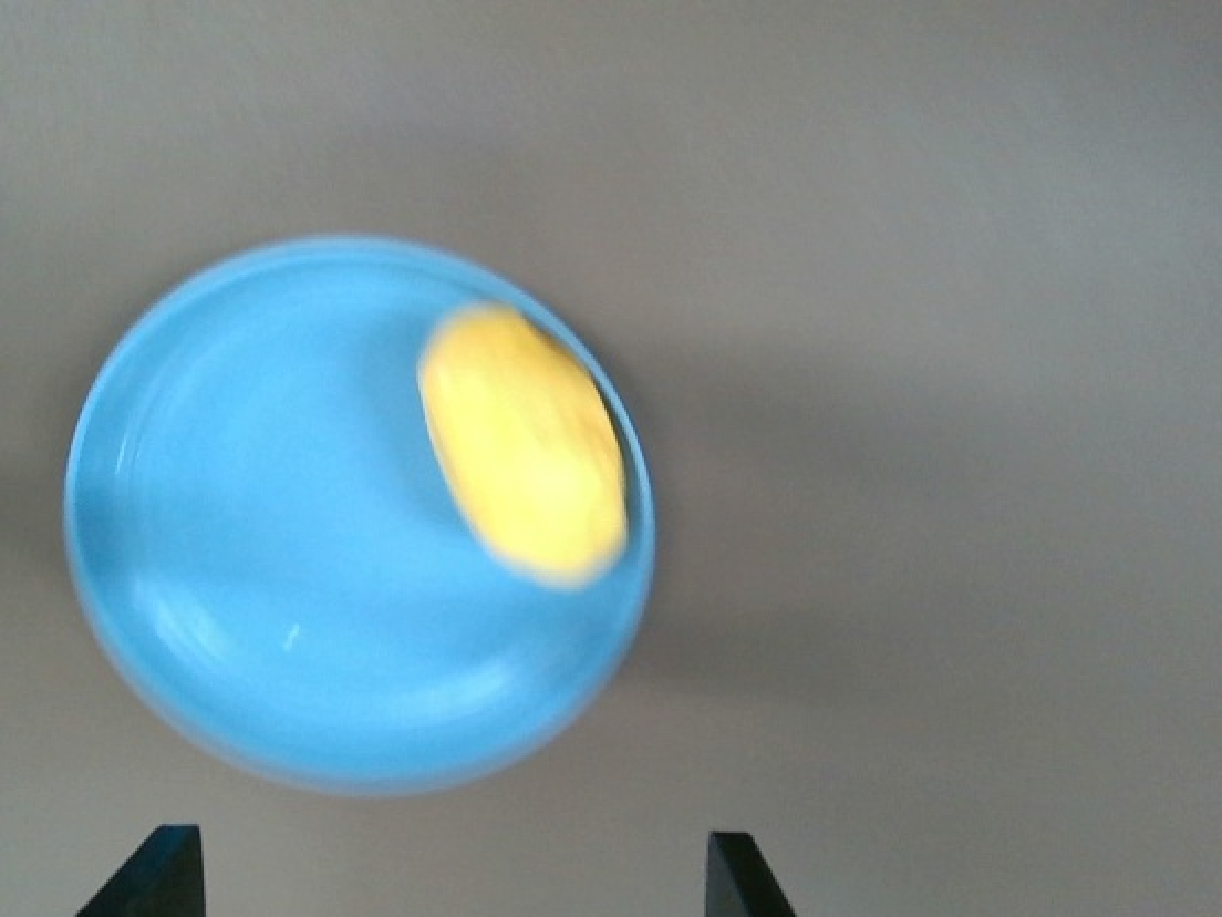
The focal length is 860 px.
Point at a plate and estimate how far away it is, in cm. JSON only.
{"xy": [284, 577], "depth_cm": 30.9}
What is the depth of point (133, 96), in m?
0.26
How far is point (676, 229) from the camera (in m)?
0.28
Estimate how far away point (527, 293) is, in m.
0.28
